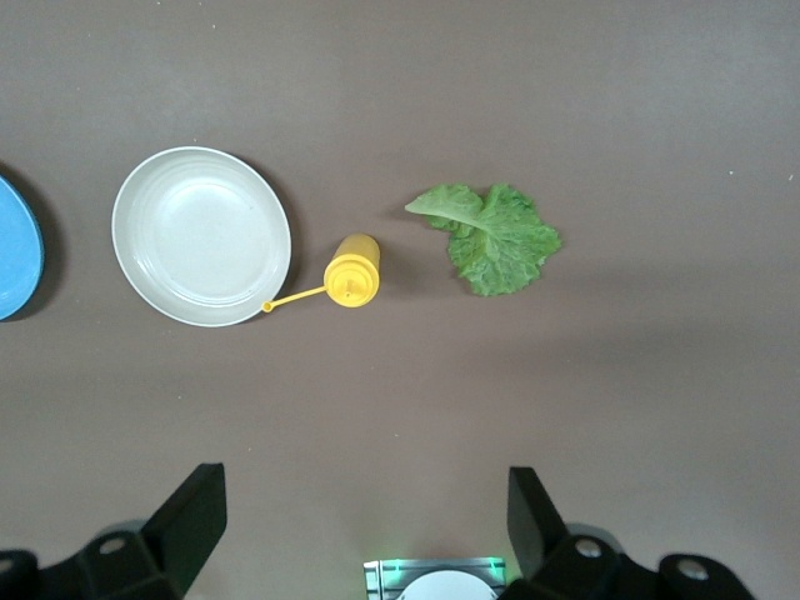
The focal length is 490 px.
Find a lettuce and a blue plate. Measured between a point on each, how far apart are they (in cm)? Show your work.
Lettuce: at (501, 243), depth ≈ 52.8 cm
Blue plate: at (20, 238), depth ≈ 54.1 cm
Gap across the image ≈ 54.0 cm
Depth gap = 54.1 - 52.8 = 1.3 cm
Straight-line distance = √(gap across the image² + depth gap²) = √(54.0² + 1.3²) = 54.0 cm
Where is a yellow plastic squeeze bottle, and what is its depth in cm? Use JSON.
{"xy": [351, 280], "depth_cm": 40.9}
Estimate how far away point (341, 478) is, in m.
0.64
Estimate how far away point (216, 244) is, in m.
0.55
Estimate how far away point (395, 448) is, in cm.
62.4
